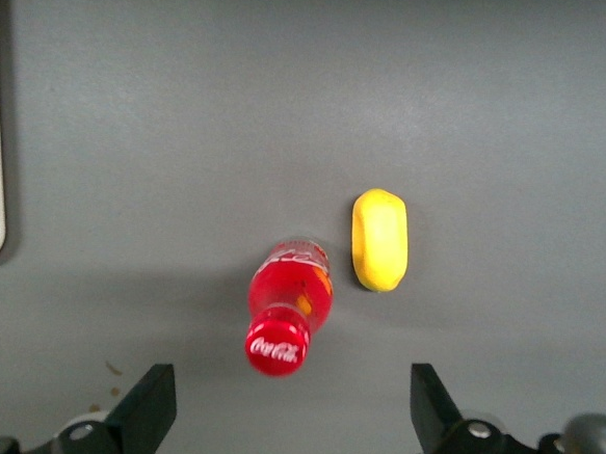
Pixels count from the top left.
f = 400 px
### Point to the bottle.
column 286, row 320

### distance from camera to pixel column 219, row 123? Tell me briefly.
Approximately 13.6 inches.

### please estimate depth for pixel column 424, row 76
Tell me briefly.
Roughly 13.2 inches from the viewpoint.

